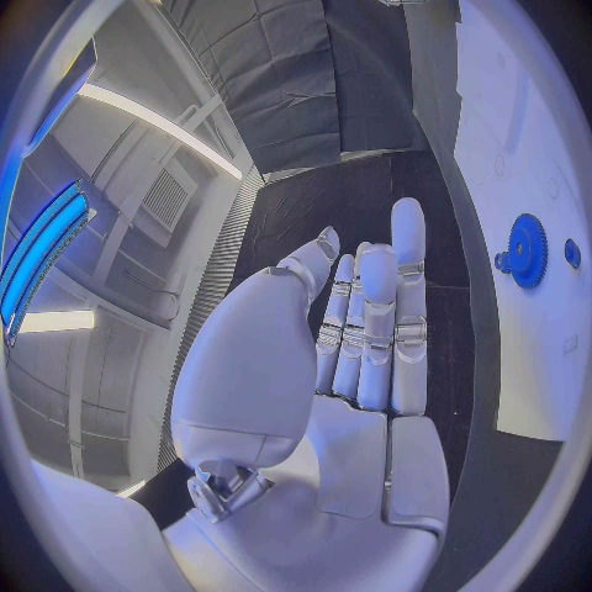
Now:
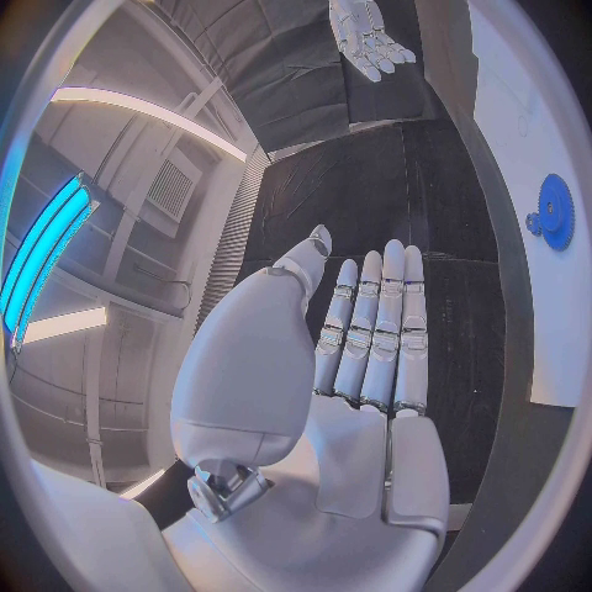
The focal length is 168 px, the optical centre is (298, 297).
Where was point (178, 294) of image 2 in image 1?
[166, 304]
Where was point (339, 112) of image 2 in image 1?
[332, 141]
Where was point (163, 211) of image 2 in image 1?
[157, 220]
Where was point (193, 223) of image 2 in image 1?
[185, 235]
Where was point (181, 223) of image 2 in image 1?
[174, 234]
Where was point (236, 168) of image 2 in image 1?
[231, 185]
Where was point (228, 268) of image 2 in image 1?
[217, 283]
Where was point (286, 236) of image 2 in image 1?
[275, 257]
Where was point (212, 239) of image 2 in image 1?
[203, 253]
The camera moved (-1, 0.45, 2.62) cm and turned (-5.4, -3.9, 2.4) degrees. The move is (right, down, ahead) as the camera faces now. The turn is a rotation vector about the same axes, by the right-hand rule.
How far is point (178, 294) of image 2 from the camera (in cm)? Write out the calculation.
Match in image 1: (166, 304)
Lens distortion: too large to triangulate
Depth by eye: about 143.7 cm
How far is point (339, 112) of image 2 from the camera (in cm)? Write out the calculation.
Match in image 1: (332, 141)
Lens distortion: too large to triangulate
Depth by eye: about 77.0 cm
